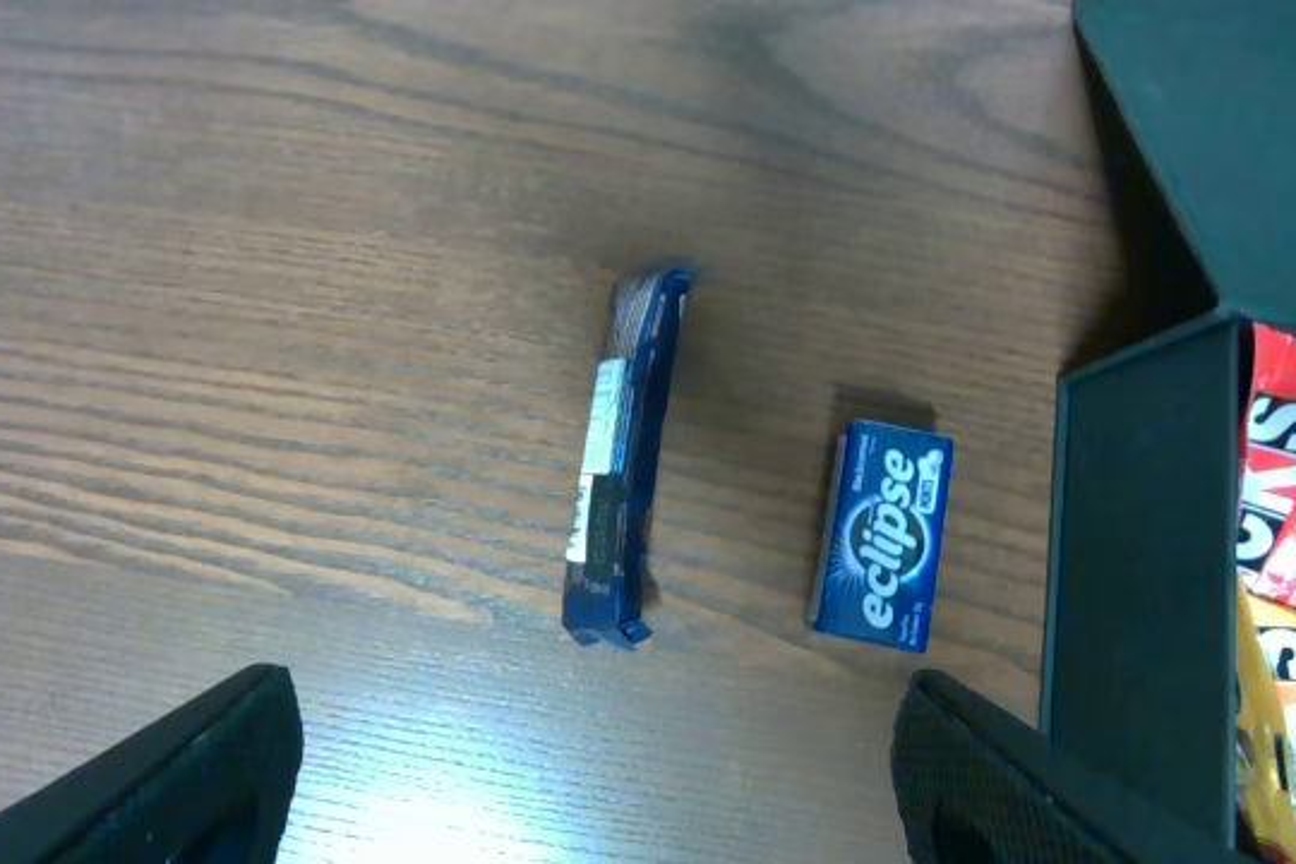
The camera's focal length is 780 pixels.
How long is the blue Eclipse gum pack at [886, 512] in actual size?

Approx. 7.5 centimeters.

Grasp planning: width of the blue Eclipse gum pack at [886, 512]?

Approx. 4.1 centimeters.

